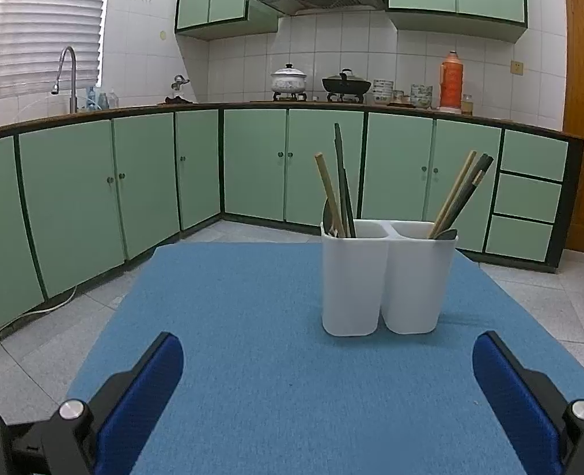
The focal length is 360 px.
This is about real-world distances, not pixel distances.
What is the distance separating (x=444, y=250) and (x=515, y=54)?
2241 mm

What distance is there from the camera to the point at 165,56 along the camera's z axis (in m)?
2.244

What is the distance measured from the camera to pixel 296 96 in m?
2.197

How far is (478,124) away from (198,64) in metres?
2.167

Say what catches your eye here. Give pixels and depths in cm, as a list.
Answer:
- blue table mat (303, 426): 27.6 cm
- red thermos (450, 83): 160.7 cm
- sink tap (73, 91): 152.6 cm
- white two-compartment utensil holder (392, 277): 38.0 cm

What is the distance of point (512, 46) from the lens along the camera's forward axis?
1738mm

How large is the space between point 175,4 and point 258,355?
107.38 inches

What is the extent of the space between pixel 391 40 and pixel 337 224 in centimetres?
226.0

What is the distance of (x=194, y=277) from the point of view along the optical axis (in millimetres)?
536

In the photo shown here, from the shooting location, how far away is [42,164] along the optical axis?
1134 millimetres

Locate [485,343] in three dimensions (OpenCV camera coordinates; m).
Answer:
(0.056, 0.032, 0.090)

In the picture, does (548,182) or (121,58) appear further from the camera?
(121,58)

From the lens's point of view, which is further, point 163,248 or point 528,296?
point 528,296

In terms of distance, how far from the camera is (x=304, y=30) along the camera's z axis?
2.302 metres

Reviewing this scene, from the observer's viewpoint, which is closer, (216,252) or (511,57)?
(216,252)

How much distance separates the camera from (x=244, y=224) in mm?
2341

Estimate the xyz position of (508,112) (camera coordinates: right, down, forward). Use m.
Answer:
(1.397, -0.830, 1.901)

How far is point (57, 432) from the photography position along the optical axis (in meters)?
0.059
